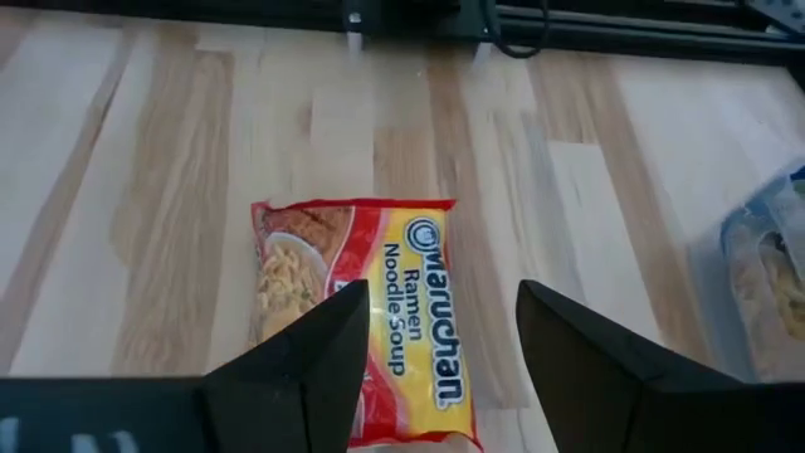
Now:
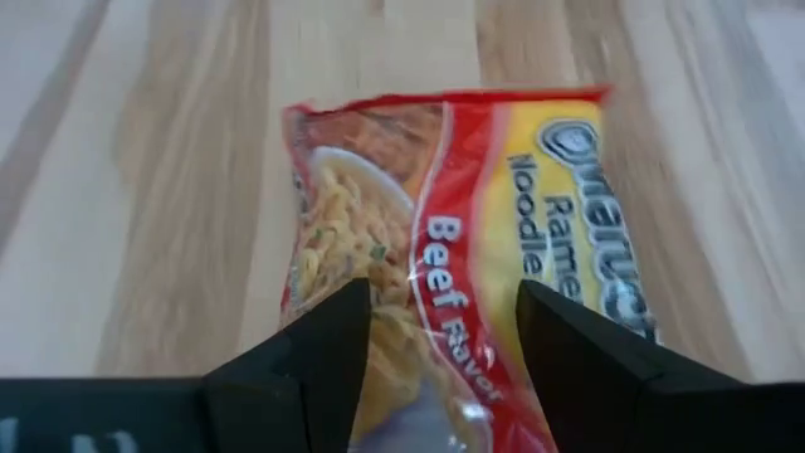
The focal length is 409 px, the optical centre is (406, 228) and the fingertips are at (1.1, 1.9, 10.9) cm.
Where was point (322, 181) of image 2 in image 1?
[275, 253]
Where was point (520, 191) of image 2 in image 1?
[388, 269]
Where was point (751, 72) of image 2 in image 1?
[545, 183]
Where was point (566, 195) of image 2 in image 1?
[417, 269]
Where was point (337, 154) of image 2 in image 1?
[285, 236]
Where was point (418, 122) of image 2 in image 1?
[334, 218]
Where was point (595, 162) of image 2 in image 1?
[436, 250]
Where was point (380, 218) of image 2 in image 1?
[309, 275]
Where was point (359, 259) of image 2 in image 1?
[294, 298]
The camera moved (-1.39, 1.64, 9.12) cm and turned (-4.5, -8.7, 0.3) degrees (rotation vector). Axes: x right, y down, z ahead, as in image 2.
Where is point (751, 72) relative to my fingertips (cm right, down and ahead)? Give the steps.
In image 1: (545, 183)
Lens distortion: small
Corrected for the turn = (545, 183) rotated by (4.5, 8.7, -0.3) degrees = (621, 145)
Shift in x = 621 − 751 = -130 px
Pixels from centre = 621 − 406 = 215 px
Depth = (focal length × move right − pixels from centre × move ahead) / shift = (409 × (-1.39) − 215 × 9.12) / (-130) = (-568.51 − 1960.8) / (-130) = -2529.31 / (-130) = 19.5 cm
Right of the camera ≈ 16.7 cm
Down from the camera ≈ -7.5 cm
Offset = (right, down, depth) − fingertips = (16.7, -7.5, 19.5) − (1.1, 1.9, 10.9) = (15.6, -9.4, 8.6) cm
Would the fingertips close on that exact spot? no
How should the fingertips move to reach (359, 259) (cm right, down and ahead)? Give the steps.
In image 1: (294, 298)
Lens distortion: small
Corrected for the turn = (294, 298) rotated by (4.5, 8.7, -0.3) degrees = (360, 264)
Shift in y = 264 − 259 = 5 px, too small to triangulate
Depth by eye ≈ 11.5 cm
Right of the camera = (x − centre x) × depth / focal length = (359 − 406) × 11.5 / 409 = -1.3 cm
Down from the camera = (y − centre y) × depth / focal length = (259 − 228) × 11.5 / 409 = 0.9 cm
Offset = (right, down, depth) − fingertips = (-1.3, 0.9, 11.5) − (1.1, 1.9, 10.9) = (-2.4, -1.0, 0.6) cm
Would the fingertips close on that exact spot? maybe
